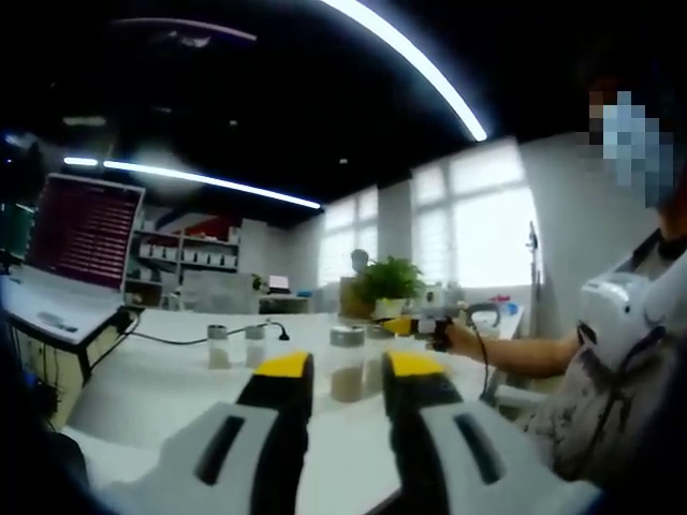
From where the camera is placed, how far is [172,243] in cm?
382.0

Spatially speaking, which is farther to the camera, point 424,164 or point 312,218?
point 312,218

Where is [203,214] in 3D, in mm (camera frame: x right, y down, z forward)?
(-3437, -957, 4430)

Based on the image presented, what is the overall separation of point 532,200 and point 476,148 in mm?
1033

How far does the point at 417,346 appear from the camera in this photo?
0.669 metres

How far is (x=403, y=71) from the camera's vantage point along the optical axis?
1615 millimetres

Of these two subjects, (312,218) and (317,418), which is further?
(312,218)

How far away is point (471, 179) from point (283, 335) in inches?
108.33

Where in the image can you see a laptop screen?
(84,227)

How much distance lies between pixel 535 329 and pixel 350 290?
1672 millimetres

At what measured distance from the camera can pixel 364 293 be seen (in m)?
1.241

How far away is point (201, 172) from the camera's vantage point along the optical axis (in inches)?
121.98

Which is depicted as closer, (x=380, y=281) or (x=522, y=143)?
(x=380, y=281)

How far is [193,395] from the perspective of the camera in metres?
0.234

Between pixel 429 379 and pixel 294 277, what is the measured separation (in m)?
5.620

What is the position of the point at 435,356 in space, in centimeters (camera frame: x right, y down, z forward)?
(23.5, 28.0, 53.9)

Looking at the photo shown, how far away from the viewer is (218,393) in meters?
0.267

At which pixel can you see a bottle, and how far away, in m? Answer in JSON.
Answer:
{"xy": [346, 365], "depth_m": 0.318}

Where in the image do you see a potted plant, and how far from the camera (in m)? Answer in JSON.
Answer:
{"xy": [392, 281], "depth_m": 1.186}

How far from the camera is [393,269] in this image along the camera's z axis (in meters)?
1.213
